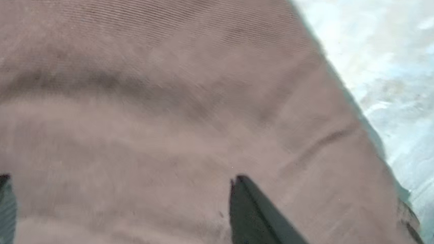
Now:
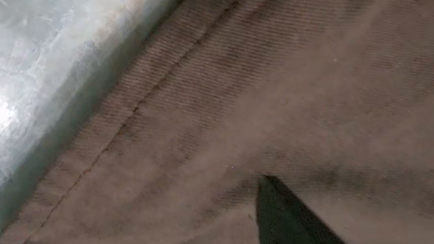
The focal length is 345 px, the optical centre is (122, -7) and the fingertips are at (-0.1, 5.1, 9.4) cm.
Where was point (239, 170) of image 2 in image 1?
[16, 64]
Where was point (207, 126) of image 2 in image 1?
out of view
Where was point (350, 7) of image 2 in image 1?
out of view
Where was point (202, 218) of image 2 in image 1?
out of view
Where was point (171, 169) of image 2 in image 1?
out of view
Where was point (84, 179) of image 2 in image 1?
out of view
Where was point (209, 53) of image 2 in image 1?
out of view
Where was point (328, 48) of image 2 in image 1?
out of view
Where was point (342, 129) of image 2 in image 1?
[123, 37]
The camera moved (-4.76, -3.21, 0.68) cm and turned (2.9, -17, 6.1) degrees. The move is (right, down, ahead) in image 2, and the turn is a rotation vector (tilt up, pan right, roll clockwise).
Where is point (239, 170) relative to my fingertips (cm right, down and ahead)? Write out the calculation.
Match in image 1: (16, 64)
Lens distortion: small
With the camera's turn undone = (16, 64) rotated by (-2.9, 17, -6.1) degrees = (129, 84)
Parallax in x = 129 - 239 = -110 px
Pixels from centre = 129 - 122 = 7 px
Depth = (focal length × move right - pixels from centre × move ahead) / parallax = (345 × (-4.76) - 7 × 0.68) / (-110) = (-1642.2 - 4.76) / (-110) = -1646.96 / (-110) = 15.0 cm
Right of the camera ≈ 5.1 cm
Down from the camera ≈ 7.1 cm
From the fingertips = (right, down, depth) - fingertips = (5.1, 7.1, 15.0) - (-0.1, 5.1, 9.4) = (5.2, 2.0, 5.6) cm
Is that point where the fingertips would close? no
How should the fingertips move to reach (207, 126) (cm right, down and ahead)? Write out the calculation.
Match in image 1: out of view, so can't triangulate
Depth ≈ 13.1 cm
Right of the camera ≈ 3.2 cm
Down from the camera ≈ 4.7 cm
From the fingertips = (right, down, depth) - fingertips = (3.2, 4.7, 13.1) - (-0.1, 5.1, 9.4) = (3.3, -0.4, 3.7) cm
Is that point where the fingertips would close? no
